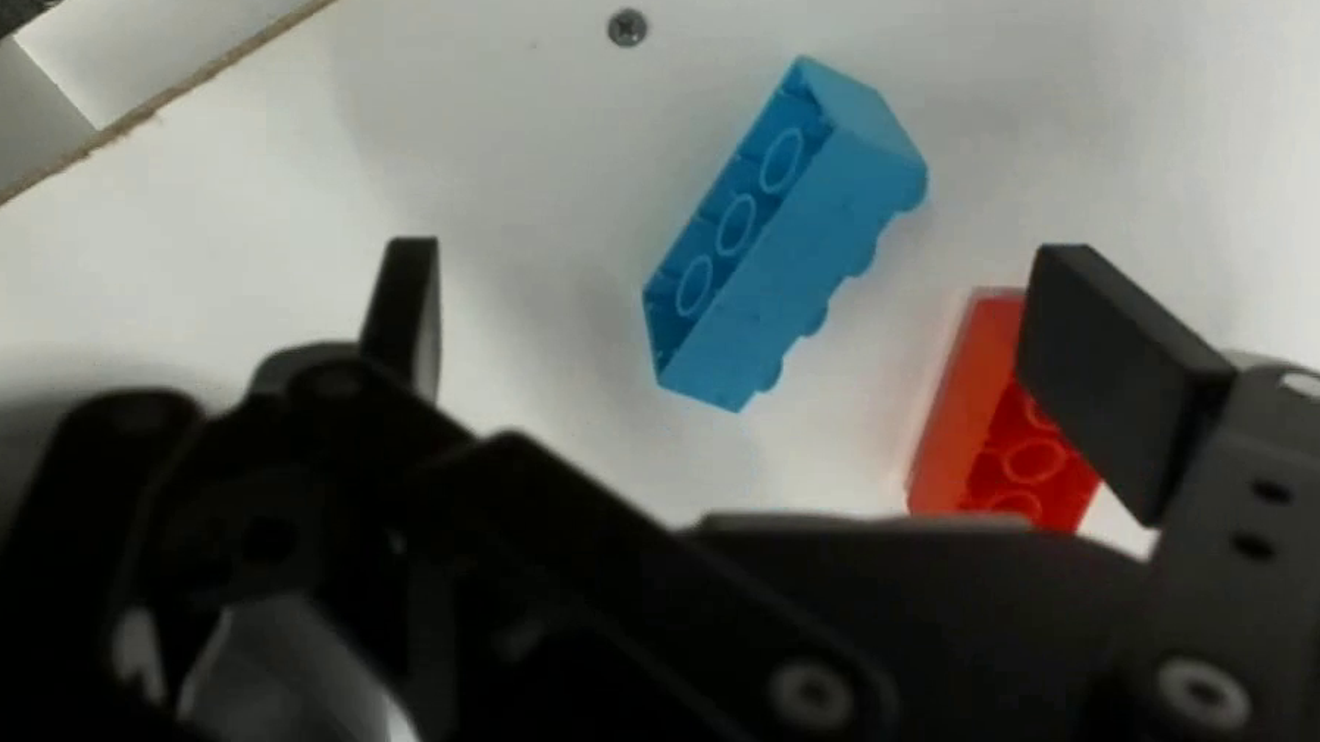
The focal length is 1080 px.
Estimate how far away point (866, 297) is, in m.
0.240
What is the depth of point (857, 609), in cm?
8.5
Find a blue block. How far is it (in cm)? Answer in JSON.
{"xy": [797, 257], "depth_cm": 19.8}
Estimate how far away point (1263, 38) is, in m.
0.206
